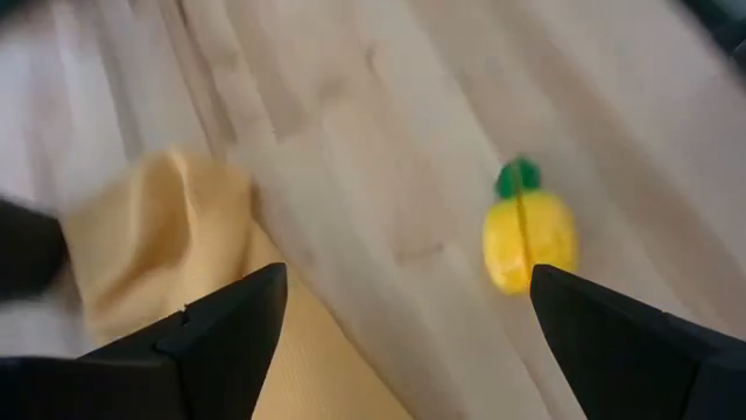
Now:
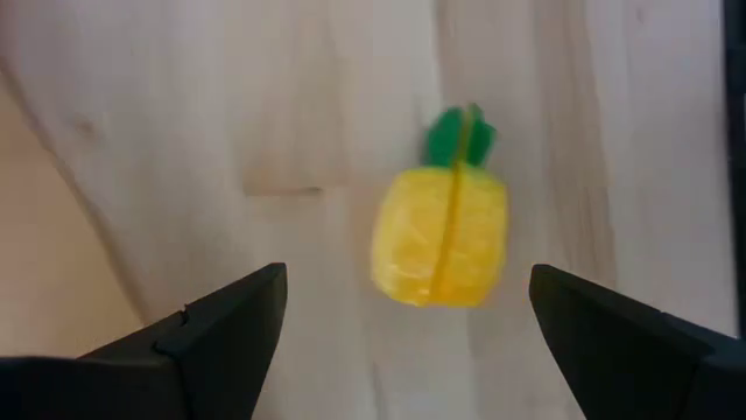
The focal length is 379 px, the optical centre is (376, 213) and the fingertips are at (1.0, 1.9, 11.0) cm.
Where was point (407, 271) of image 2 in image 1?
[507, 265]
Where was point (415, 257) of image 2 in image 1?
[509, 255]
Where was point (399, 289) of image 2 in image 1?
[509, 280]
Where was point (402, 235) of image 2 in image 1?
[497, 244]
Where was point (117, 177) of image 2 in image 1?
[329, 277]
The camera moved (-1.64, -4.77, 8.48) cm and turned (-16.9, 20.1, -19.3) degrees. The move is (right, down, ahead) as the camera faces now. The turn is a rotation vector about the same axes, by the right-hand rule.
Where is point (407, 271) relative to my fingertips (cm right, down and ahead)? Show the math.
In image 1: (507, 265)
Lens distortion: small
Without the rotation = (507, 265) rotated by (16.9, -20.1, 19.3) degrees = (366, 170)
Disparity in y = 170 - 271 = -101 px
Pixels from centre = 170 - 213 = -43 px
Depth = (focal length * move down - pixels from centre * move ahead) / disparity = (379 * (-4.77) - (-43) * 8.48) / (-101) = (-1807.83 - (-364.64)) / (-101) = -1443.19 / (-101) = 14.3 cm
Right of the camera = (x - centre x) * depth / focal length = (407 - 376) * 14.3 / 379 = 1.2 cm
Down from the camera = (y - centre y) * depth / focal length = (271 - 213) * 14.3 / 379 = 2.2 cm
From the fingertips = (right, down, depth) - fingertips = (1.2, 2.2, 14.3) - (1.0, 1.9, 11.0) = (0.2, 0.3, 3.3) cm
Between the fingers? no
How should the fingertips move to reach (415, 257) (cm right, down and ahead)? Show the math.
In image 1: (509, 255)
Lens distortion: small
Without the rotation = (509, 255) rotated by (16.9, -20.1, 19.3) degrees = (371, 162)
Disparity in y = 162 - 257 = -95 px
Pixels from centre = 162 - 213 = -51 px
Depth = (focal length * move down - pixels from centre * move ahead) / disparity = (379 * (-4.77) - (-51) * 8.48) / (-95) = (-1807.83 - (-432.48)) / (-95) = -1375.35 / (-95) = 14.5 cm
Right of the camera = (x - centre x) * depth / focal length = (415 - 376) * 14.5 / 379 = 1.5 cm
Down from the camera = (y - centre y) * depth / focal length = (257 - 213) * 14.5 / 379 = 1.7 cm
From the fingertips = (right, down, depth) - fingertips = (1.5, 1.7, 14.5) - (1.0, 1.9, 11.0) = (0.5, -0.2, 3.5) cm
Between the fingers? no
